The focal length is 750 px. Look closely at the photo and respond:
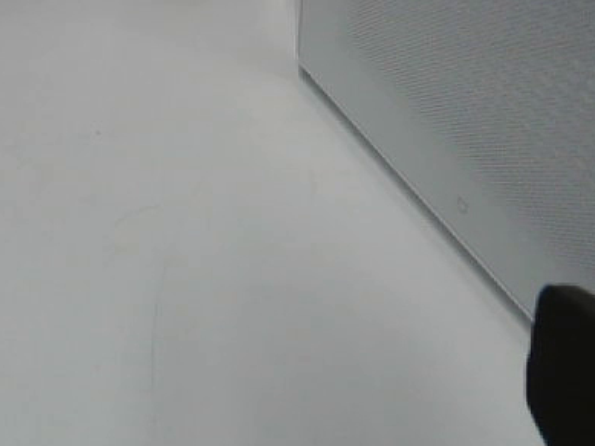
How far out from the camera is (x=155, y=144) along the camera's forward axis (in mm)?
502

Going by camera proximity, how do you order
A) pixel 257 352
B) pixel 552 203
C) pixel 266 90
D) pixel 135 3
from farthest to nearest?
pixel 135 3
pixel 266 90
pixel 257 352
pixel 552 203

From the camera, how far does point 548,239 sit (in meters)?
0.387

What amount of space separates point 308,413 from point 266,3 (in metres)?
0.358

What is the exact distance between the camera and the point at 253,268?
44.1 cm

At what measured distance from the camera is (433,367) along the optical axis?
407 mm

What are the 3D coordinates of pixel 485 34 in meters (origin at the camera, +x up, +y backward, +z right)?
(0.091, -0.370, 0.090)

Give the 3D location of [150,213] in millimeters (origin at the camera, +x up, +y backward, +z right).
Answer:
(6, -463, -91)

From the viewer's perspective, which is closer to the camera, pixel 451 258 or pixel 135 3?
pixel 451 258

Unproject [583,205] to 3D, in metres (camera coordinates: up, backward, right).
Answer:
(0.008, -0.356, 0.129)

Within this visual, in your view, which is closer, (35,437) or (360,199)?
(35,437)

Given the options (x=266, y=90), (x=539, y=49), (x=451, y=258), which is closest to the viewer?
(x=539, y=49)

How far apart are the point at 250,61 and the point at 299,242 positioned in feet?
0.575

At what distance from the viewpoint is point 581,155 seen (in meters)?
0.345

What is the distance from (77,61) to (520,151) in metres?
0.336

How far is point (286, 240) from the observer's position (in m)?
0.456

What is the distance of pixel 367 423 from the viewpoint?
1.259 ft

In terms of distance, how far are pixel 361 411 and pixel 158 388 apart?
0.104 meters

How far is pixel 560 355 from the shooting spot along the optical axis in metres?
0.117

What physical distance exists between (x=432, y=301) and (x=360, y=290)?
0.131 feet

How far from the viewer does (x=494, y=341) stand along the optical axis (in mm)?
419

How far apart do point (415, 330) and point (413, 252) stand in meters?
0.054

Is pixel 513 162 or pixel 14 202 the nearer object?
pixel 513 162
